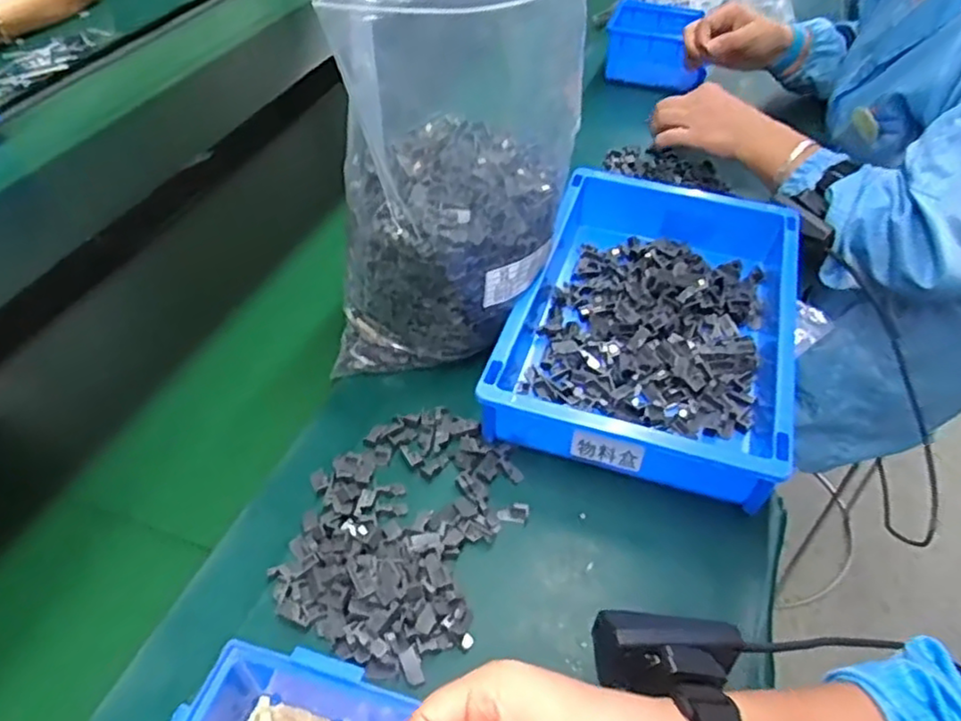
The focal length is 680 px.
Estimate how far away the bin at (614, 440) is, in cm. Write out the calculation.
Opposite edges: (476, 385), (793, 473)
Physical size ~ 26.9 cm
Apparent size = sqrt((793 - 476)**2 + (473 - 385)**2) = 329 px
Depth = focal length * physical size / apparent size = 680 * 26.9 / 329 = 55.6 cm
